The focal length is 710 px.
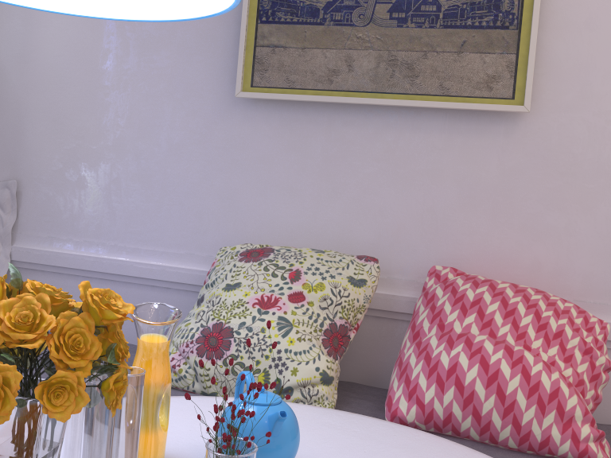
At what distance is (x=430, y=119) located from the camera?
232 cm

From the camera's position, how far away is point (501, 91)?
2.20 meters

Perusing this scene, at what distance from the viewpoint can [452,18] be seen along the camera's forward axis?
7.30 ft

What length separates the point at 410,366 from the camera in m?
1.96

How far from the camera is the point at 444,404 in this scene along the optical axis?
6.08 ft

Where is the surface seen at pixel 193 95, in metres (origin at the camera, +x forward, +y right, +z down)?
(2.53, -0.41, -0.48)

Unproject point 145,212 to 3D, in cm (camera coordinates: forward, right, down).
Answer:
(260, -59, -6)

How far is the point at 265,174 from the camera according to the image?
2475 mm

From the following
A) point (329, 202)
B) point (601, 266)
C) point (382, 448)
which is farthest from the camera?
point (329, 202)

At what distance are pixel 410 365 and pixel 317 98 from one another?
929mm

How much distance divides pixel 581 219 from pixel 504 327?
1.65 feet

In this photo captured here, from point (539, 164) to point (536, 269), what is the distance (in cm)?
33

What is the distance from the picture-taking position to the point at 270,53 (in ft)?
7.83

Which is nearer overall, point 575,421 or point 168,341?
point 168,341

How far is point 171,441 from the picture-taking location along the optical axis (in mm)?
1296

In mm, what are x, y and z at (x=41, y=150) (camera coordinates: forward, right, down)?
(2707, -1024, -304)

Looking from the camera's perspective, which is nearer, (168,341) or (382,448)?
(168,341)

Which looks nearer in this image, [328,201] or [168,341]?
[168,341]

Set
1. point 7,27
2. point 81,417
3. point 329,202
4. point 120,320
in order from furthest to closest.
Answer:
1. point 7,27
2. point 329,202
3. point 81,417
4. point 120,320

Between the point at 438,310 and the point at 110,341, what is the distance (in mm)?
1299

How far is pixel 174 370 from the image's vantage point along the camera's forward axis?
205cm

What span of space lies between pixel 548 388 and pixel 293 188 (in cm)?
107

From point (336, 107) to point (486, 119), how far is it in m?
0.50
